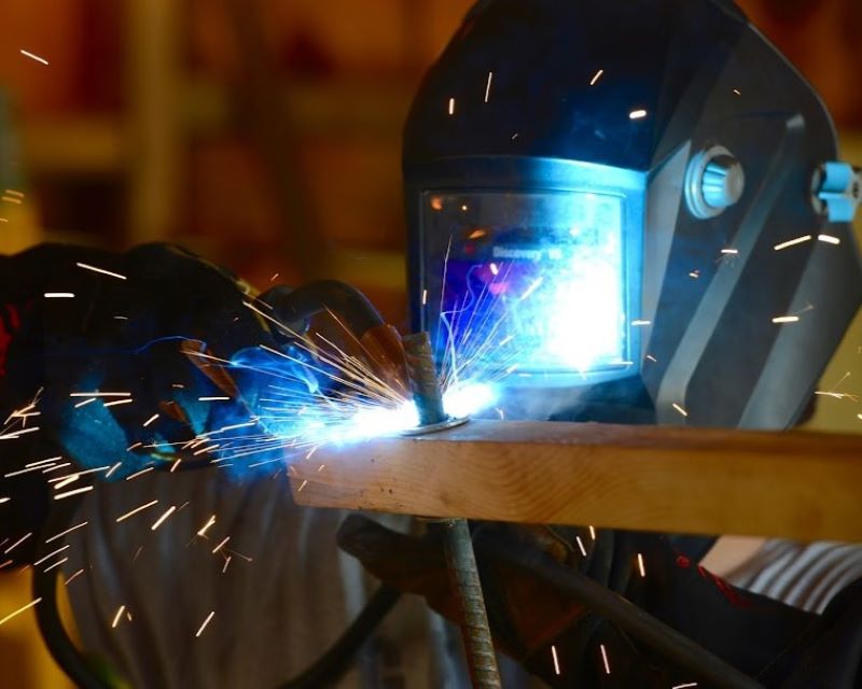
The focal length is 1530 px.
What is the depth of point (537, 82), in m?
0.813
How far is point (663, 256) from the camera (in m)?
0.822
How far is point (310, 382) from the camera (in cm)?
66.8
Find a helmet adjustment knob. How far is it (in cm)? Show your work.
Location: (713, 182)
Edges: (700, 218), (726, 149)
Apparent size = sqrt((726 - 700)^2 + (218 - 149)^2) = 74 px
Real size ≈ 4.0 cm
Depth = focal length * real size / apparent size = 1530 * 4.0 / 74 = 82.7 cm
